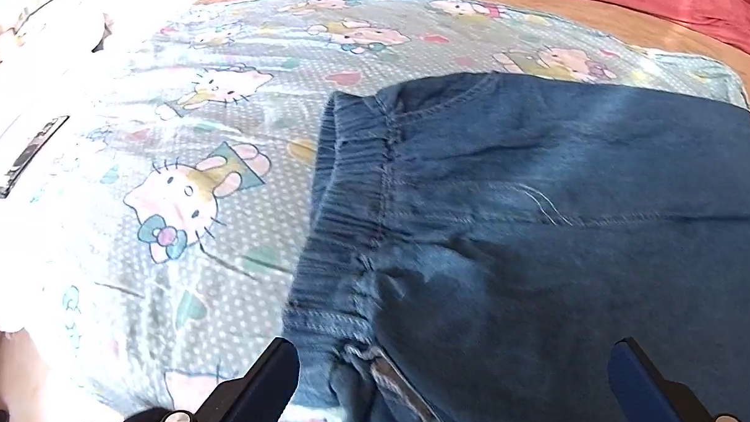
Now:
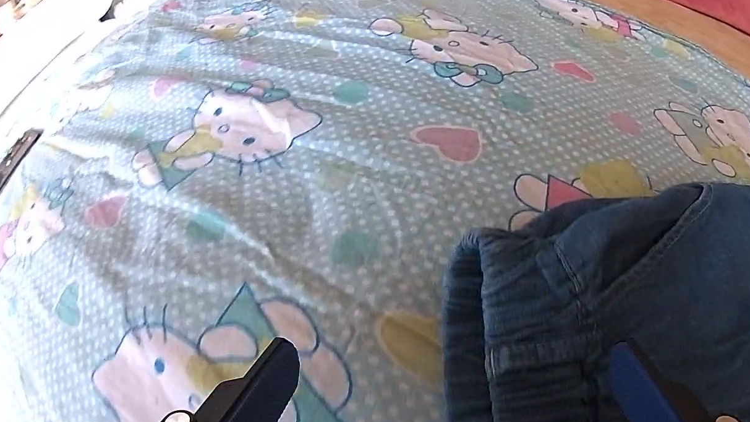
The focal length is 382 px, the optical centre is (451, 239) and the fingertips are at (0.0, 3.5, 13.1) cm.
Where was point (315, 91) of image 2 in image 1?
[270, 65]
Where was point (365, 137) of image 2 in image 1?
[296, 81]
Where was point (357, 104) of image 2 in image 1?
[293, 68]
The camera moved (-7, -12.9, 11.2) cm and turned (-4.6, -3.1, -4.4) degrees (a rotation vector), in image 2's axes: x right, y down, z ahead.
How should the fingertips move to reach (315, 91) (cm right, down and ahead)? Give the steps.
In image 1: (270, 65)
Lens distortion: too large to triangulate
Depth by eye ≈ 22.3 cm
Right of the camera ≈ -8.8 cm
Down from the camera ≈ -9.6 cm
Offset = (right, down, depth) − fingertips = (-8.8, -9.6, 22.3) − (0.0, 3.5, 13.1) = (-8.8, -13.1, 9.2) cm
Between the fingers? no
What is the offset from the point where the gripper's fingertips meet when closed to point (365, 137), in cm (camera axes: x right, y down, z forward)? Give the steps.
In image 1: (296, 81)
Lens distortion: too large to triangulate
Depth by eye ≈ 20.0 cm
Right of the camera ≈ -4.7 cm
Down from the camera ≈ -5.6 cm
Offset = (right, down, depth) − fingertips = (-4.7, -5.6, 20.0) − (0.0, 3.5, 13.1) = (-4.7, -9.1, 6.9) cm
Between the fingers? no
